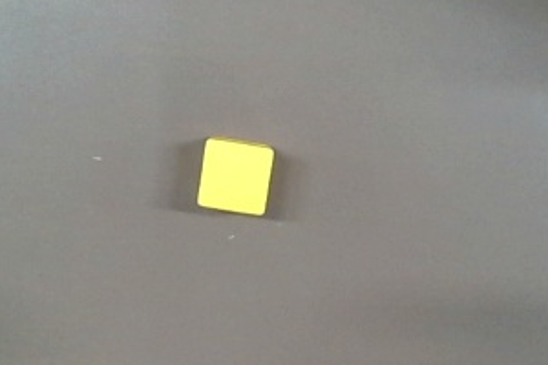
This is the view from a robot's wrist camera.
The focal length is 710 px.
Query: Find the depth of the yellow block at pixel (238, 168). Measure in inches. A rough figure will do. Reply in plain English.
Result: The yellow block at pixel (238, 168) appears at a camera distance of 20 in.
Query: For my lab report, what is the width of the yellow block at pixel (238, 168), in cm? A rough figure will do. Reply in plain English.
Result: Side to side, the width of the yellow block at pixel (238, 168) is about 5 cm.
